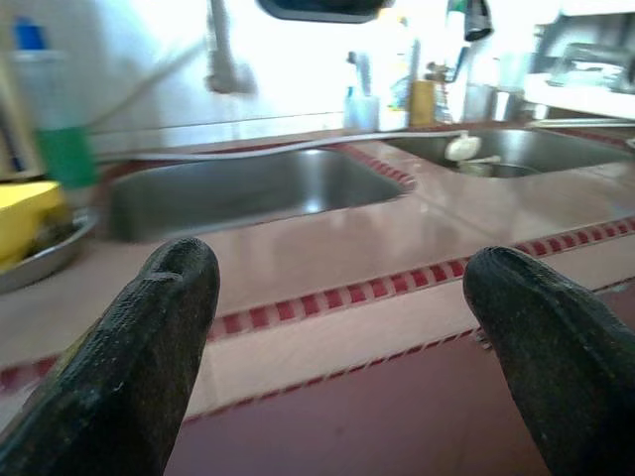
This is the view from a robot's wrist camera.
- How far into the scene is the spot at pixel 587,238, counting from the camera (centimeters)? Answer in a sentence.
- Looking through the camera, the spot at pixel 587,238 is about 39.3 cm away.
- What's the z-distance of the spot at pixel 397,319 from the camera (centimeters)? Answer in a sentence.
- In this image, the depth of the spot at pixel 397,319 is roughly 33.2 cm.
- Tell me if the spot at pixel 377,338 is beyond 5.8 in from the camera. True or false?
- true
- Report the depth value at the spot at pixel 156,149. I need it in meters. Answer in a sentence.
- The spot at pixel 156,149 sits 0.730 m from the camera.
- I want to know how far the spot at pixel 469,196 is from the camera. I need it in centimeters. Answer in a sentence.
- Measured from the camera, the spot at pixel 469,196 is 48.8 cm away.
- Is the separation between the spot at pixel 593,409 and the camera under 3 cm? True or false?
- false
